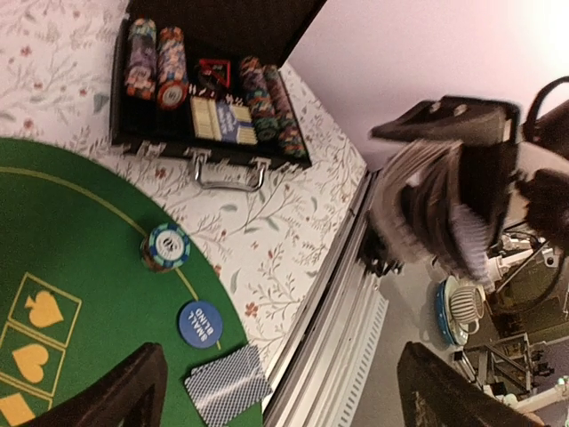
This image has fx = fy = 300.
Distance from the spot at (36, 269) to the spot at (312, 148)? I need it in cm. Round it. Write numbers in words.
Answer:
forty-seven centimetres
The spot at (92, 136) or the spot at (230, 258), farther from camera?
Answer:
the spot at (230, 258)
Which one is closer up, the spot at (41, 146) or the spot at (36, 269)?
Answer:
the spot at (36, 269)
Quick one: depth of the spot at (312, 148)? I need it in cm. Round it. Write numbers in words.
Answer:
fifty-five centimetres
Out of the spot at (330, 89) and the spot at (161, 145), which is closer in?
Answer:
the spot at (161, 145)
how far is the spot at (161, 145) from the spot at (230, 258) in real life
I need it in cm. Round it. Write numbers in words.
Answer:
fifteen centimetres
Find the distance between the spot at (330, 89) and the spot at (41, 146). I need it in cm. Round it. Write numbers in words.
Answer:
sixty-one centimetres
